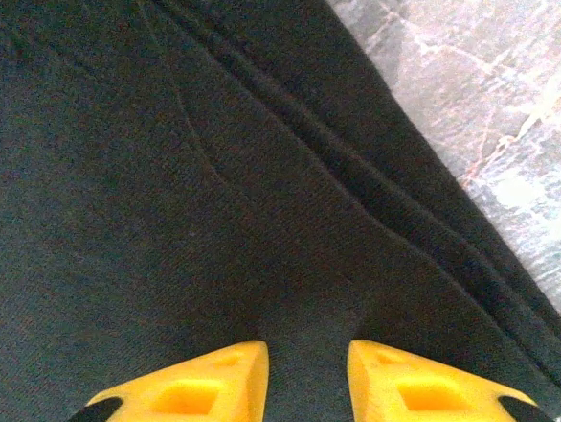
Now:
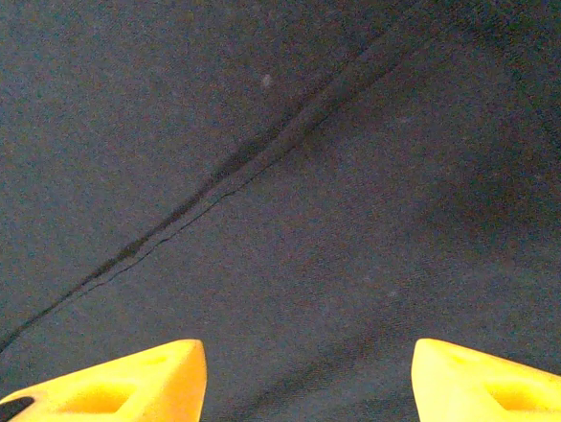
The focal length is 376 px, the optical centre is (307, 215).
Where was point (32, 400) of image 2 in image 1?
on the gripper
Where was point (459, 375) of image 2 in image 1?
on the gripper
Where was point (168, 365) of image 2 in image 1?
on the gripper
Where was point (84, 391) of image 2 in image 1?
on the gripper
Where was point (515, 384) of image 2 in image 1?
on the gripper
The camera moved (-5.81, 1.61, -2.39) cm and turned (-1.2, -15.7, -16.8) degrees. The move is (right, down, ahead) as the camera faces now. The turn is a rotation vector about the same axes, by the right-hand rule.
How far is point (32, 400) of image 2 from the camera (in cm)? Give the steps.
Match in image 1: it moves with the camera, so can't triangulate
Depth by eye: about 6.3 cm
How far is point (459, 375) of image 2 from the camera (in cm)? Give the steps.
Match in image 1: it moves with the camera, so can't triangulate
Depth by eye: about 7.1 cm
